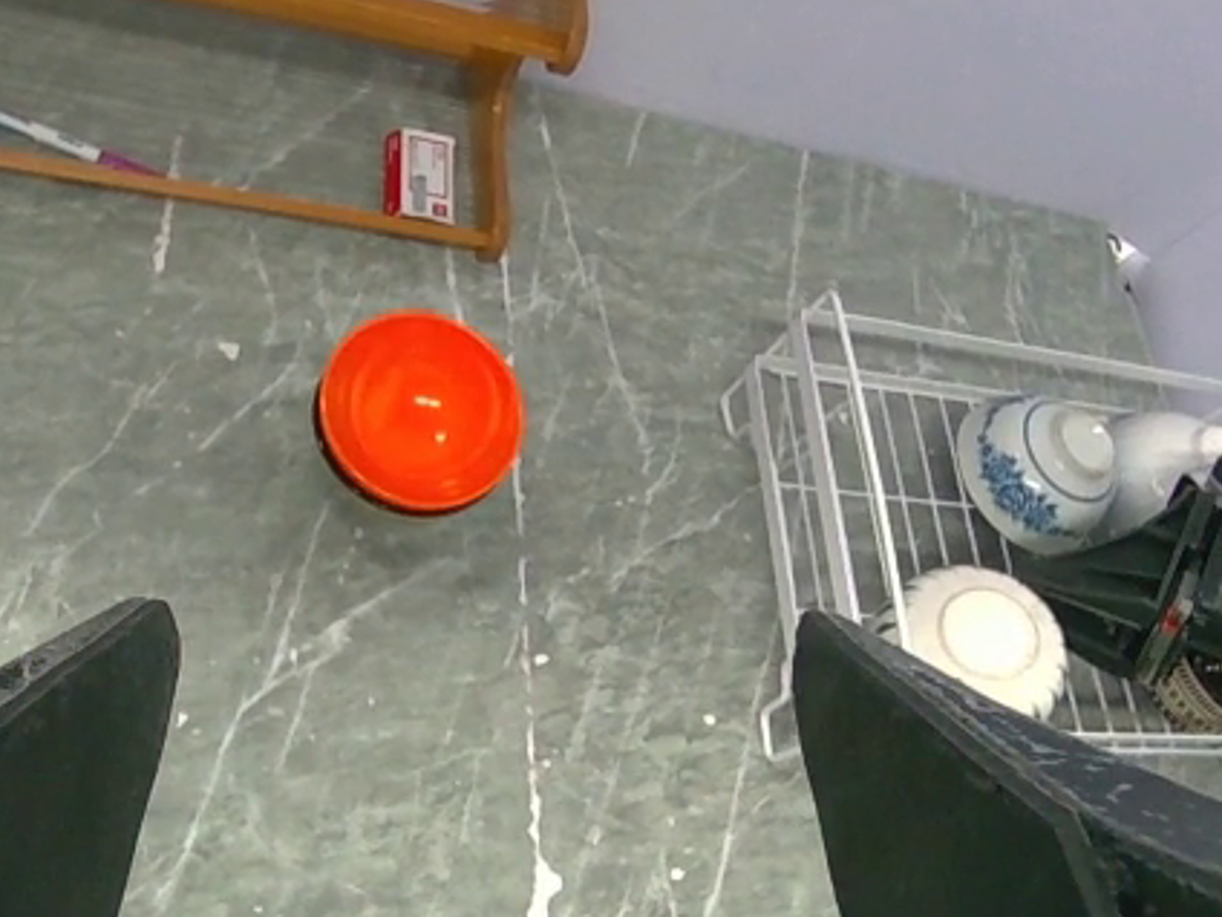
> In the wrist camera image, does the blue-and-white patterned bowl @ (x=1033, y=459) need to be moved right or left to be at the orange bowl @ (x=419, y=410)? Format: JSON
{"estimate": "left"}
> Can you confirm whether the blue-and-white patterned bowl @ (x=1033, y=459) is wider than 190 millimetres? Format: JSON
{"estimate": false}
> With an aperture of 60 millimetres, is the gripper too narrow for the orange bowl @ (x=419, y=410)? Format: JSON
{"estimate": true}
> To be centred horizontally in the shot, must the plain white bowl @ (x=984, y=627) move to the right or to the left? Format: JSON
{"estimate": "left"}
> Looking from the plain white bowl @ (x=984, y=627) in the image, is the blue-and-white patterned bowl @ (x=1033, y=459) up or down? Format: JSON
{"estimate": "up"}
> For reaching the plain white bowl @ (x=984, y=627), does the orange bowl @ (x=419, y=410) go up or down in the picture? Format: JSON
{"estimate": "down"}
